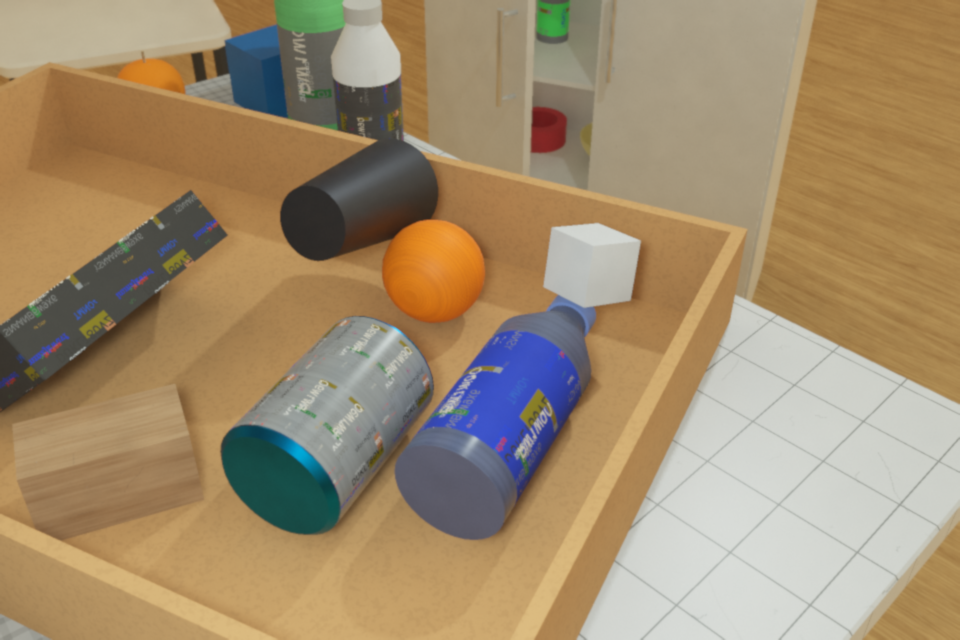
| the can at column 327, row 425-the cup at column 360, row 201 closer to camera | the can |
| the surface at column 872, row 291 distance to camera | 83 inches |
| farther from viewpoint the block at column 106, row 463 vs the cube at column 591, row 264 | the cube |
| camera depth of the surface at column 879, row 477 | 23 inches |
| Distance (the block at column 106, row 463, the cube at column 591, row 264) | 12 inches |
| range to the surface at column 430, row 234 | 26 inches |
